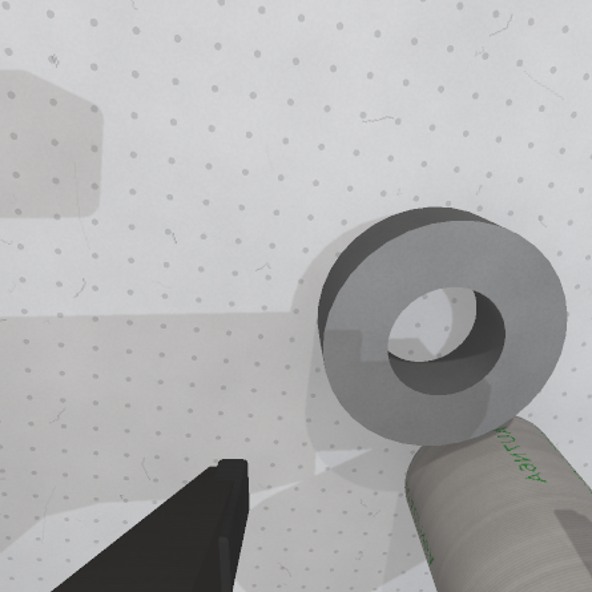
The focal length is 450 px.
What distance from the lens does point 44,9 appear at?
0.347ft

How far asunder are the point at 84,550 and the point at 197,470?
52 mm

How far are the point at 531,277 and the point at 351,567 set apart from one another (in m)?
0.13

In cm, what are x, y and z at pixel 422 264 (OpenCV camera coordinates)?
(3.1, -0.8, 11.0)

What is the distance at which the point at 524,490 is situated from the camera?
0.12 meters

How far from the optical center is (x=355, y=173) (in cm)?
12.0

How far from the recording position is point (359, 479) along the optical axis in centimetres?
15.8

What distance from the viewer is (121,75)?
0.364 feet

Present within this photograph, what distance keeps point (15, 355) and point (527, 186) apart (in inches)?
6.06

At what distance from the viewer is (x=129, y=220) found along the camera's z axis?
0.12 metres

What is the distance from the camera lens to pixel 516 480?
0.387ft

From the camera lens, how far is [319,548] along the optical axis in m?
0.17

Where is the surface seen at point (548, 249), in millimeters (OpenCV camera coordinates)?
(75, -14, 129)

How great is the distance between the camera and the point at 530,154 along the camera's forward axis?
120 millimetres

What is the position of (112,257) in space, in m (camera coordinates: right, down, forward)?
(-0.050, -0.011, 0.127)
